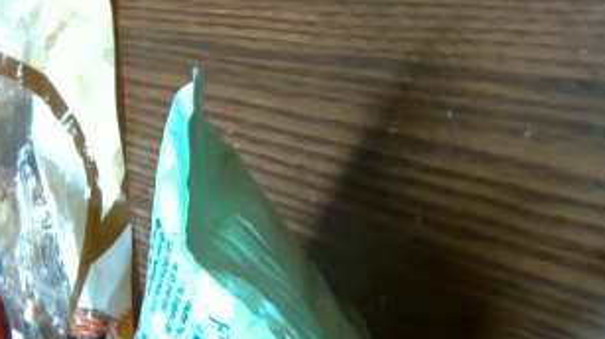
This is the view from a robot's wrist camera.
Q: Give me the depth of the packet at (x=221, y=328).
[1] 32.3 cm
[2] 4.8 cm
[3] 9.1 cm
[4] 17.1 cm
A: [3] 9.1 cm
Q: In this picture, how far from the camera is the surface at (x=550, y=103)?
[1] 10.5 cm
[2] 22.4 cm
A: [1] 10.5 cm
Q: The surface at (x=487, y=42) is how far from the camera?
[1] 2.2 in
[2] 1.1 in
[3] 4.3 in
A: [3] 4.3 in
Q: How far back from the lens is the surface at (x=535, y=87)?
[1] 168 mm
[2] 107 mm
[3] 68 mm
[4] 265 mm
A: [2] 107 mm
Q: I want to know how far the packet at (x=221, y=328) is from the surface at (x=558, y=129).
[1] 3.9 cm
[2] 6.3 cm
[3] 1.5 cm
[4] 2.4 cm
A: [2] 6.3 cm
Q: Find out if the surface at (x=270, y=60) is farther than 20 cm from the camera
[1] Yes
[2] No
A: [2] No
